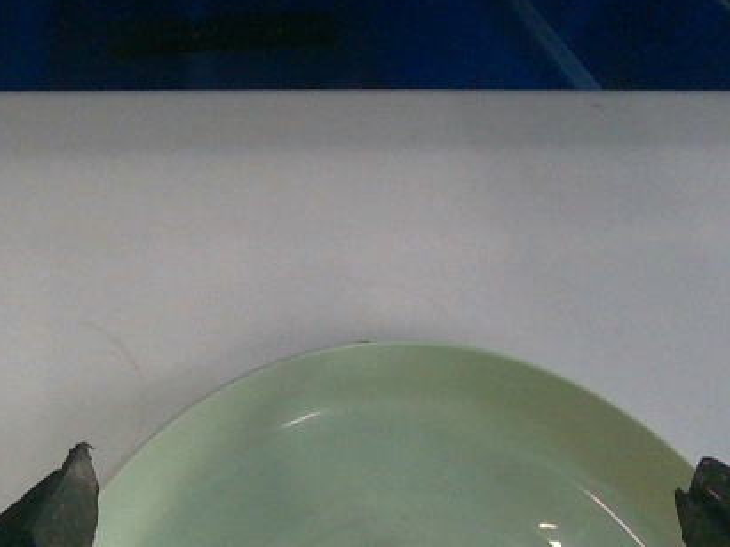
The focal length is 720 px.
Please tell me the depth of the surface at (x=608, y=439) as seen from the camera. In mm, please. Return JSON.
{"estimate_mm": 190}

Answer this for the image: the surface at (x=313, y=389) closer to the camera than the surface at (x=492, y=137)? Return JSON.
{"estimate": true}

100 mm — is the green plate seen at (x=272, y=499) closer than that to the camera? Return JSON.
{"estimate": false}

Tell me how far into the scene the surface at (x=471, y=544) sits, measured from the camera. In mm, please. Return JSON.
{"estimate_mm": 179}

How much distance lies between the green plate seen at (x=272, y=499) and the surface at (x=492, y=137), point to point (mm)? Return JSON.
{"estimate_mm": 167}

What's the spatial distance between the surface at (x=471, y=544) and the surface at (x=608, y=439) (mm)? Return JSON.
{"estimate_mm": 46}

